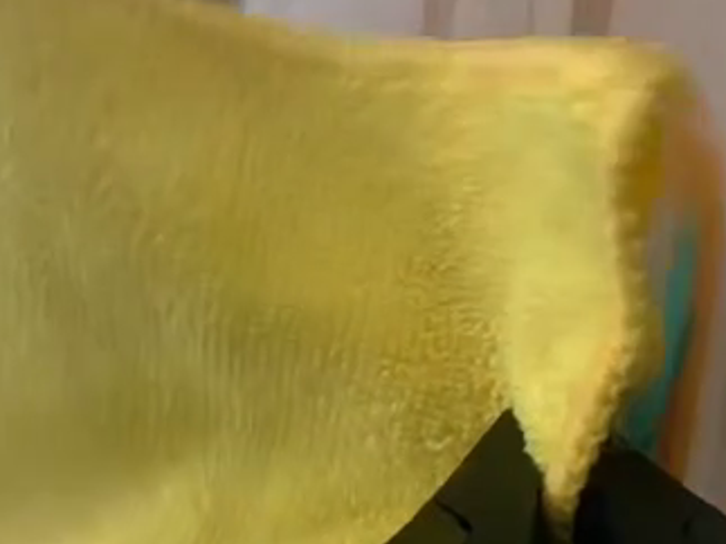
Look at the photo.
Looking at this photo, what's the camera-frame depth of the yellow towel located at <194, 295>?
Around 0.15 metres
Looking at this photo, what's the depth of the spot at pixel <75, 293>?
Around 0.15 metres
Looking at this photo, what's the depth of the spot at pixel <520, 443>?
Around 0.09 metres
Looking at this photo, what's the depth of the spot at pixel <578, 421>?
Around 0.08 metres
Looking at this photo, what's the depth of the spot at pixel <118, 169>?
Around 0.15 metres
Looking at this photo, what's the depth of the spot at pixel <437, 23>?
Around 0.20 metres
